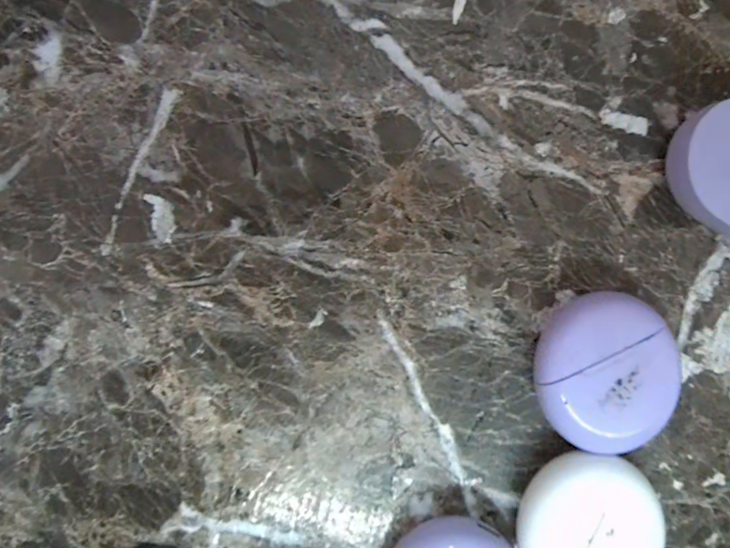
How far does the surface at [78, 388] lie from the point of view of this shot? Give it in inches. 8.9 inches
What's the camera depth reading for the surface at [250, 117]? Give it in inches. 8.5 inches
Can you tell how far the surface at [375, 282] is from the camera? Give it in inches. 8.6 inches
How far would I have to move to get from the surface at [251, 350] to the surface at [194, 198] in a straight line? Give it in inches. 2.0 inches
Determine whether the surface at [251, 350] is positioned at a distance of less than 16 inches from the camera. Yes
